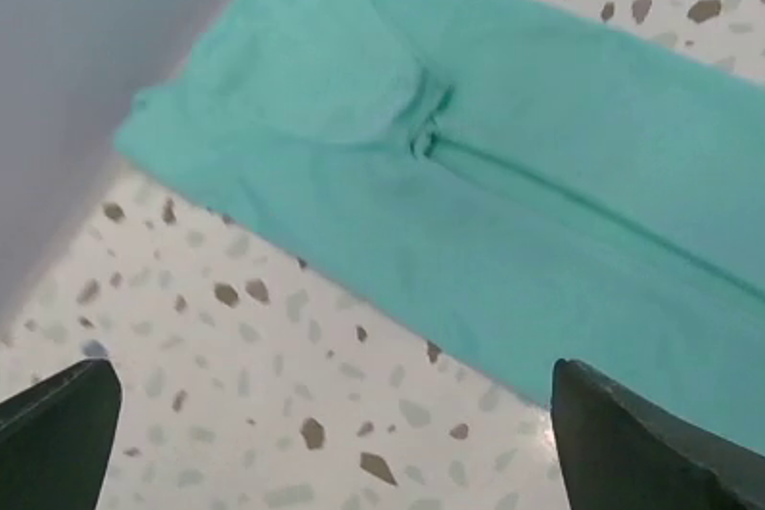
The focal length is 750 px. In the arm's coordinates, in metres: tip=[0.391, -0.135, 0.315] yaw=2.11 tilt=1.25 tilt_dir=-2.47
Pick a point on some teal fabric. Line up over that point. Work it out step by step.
Teal fabric: at (537, 185)
Where the gripper would land: (543, 488)
Offset right in the image ≈ 0.012 m
Offset up in the image ≈ 0.178 m
Image right, in the arm's axes = (cos(yaw), sin(yaw)) = (cos(2.11), sin(2.11)) = (-0.513, 0.858)
Image up, in the arm's axes = (-sin(yaw), cos(yaw)) = (-0.858, -0.513)
Move = offset right × image right + offset up × image up = 0.012 × (-0.513, 0.858) + 0.178 × (-0.858, -0.513) = (-0.159, -0.081) m
Goal = tip + move = (0.391, -0.135) + (-0.159, -0.081) = (0.232, -0.216) m
Length of the move = √((-0.159)² + (-0.081)²) = 0.178 m
Lined up before moving (within 0.02 m)? 0.178 ≥ 0.02, so no
